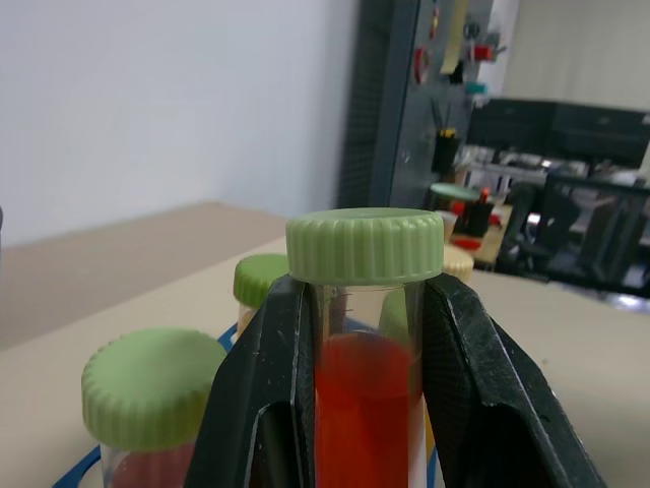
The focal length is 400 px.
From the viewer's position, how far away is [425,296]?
0.265ft

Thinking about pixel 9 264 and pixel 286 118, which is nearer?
pixel 9 264

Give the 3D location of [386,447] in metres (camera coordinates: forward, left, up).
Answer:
(0.080, -0.012, -0.041)

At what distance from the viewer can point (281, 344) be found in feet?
0.216

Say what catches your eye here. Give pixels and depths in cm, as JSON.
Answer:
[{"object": "dark tool board", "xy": [405, 113], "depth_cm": 99.7}]

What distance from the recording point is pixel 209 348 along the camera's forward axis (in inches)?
4.53

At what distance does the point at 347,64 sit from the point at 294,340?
1101 millimetres

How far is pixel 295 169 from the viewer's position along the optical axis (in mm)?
937

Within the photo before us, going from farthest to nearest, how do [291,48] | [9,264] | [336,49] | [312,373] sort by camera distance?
[336,49]
[291,48]
[9,264]
[312,373]

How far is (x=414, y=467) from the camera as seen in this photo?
0.084 m

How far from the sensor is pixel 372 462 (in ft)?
0.265

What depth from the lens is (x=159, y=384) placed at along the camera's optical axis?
9.8cm

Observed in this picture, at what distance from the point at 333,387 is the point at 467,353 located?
0.031 meters

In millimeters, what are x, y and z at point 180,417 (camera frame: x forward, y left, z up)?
(96, 35, -42)

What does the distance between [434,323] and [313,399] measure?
0.093 feet

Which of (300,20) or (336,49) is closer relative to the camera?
(300,20)

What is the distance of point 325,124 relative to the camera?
1.017 metres
